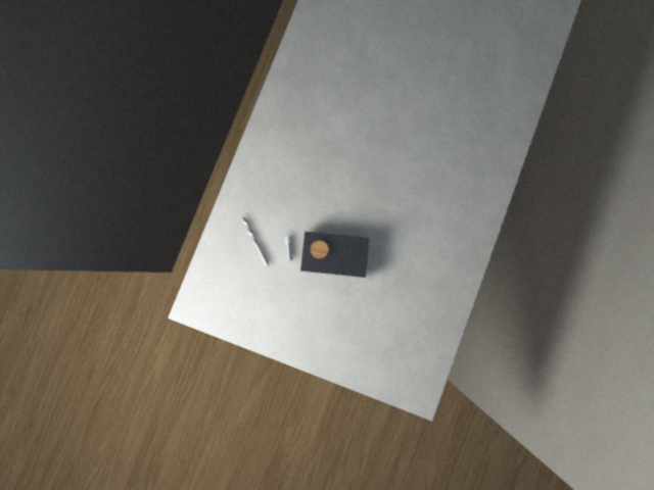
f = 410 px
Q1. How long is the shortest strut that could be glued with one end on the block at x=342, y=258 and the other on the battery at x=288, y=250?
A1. 1.7 cm

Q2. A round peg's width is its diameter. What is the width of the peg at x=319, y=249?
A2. 3.1 cm

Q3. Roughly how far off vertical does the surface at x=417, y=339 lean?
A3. 90°

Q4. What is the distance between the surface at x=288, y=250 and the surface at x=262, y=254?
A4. 4.9 cm

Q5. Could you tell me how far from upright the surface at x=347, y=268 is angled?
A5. 90°

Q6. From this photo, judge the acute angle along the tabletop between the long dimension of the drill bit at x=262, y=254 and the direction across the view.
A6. 63°

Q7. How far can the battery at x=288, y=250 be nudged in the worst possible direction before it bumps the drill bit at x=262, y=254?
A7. 3.3 cm

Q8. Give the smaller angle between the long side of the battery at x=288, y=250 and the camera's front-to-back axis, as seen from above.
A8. 5°

